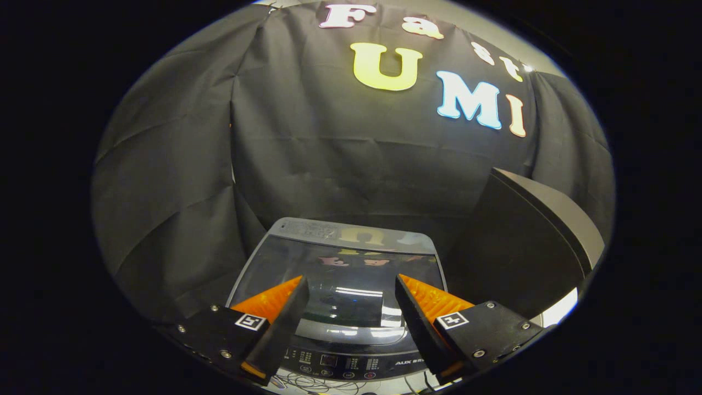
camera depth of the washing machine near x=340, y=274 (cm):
31.2
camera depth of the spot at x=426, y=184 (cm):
79.0
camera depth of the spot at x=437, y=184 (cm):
78.4
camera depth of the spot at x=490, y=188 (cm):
27.6
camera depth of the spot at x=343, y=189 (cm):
80.2
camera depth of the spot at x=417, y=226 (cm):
88.0
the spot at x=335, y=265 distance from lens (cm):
32.9
